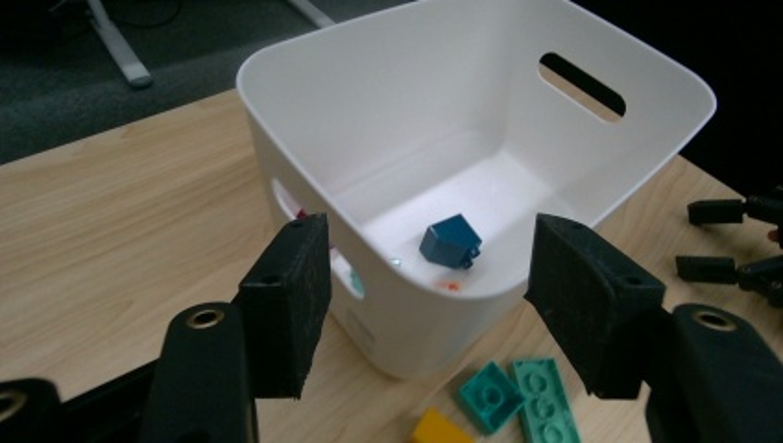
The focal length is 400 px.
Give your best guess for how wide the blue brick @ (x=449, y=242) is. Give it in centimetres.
About 4.2 cm
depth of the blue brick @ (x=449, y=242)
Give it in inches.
About 11.5 in
